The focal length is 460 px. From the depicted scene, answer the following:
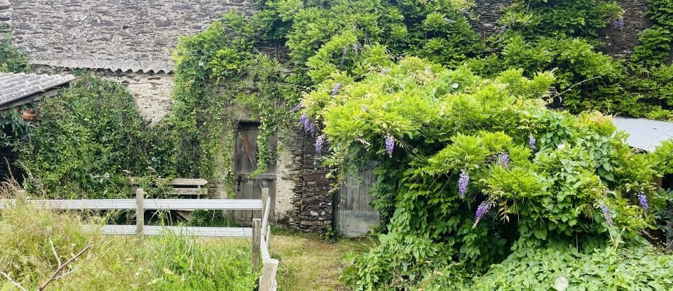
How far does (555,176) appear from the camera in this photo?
4020mm

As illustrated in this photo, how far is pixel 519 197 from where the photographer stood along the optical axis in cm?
396

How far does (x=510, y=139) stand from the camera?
4305 mm

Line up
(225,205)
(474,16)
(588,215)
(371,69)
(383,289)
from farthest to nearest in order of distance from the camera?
(474,16)
(371,69)
(225,205)
(383,289)
(588,215)

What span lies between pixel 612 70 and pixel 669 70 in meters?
0.90

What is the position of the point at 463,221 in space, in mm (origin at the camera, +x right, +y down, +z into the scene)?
(1292, 776, 4656)

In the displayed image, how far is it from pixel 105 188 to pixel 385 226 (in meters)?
4.89

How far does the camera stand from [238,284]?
4008mm

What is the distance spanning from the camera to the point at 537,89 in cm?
573

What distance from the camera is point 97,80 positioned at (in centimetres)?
821

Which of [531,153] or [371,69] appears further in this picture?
[371,69]

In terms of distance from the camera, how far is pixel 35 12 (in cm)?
941

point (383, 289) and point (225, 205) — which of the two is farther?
point (225, 205)

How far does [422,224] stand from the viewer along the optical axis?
4.74 meters

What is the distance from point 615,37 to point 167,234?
7.55 metres

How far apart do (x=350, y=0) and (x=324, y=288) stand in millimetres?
5029

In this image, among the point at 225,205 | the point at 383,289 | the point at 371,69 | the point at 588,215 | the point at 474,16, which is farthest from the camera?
the point at 474,16

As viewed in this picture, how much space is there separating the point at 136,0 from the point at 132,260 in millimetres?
6768

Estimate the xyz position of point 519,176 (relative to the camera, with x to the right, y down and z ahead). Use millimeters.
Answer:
(1580, 266, 3951)

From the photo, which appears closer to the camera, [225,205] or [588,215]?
[588,215]

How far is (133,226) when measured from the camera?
17.9 feet

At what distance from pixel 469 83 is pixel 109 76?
658 cm

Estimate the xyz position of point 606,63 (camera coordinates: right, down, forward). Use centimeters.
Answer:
(424, -129, 721)
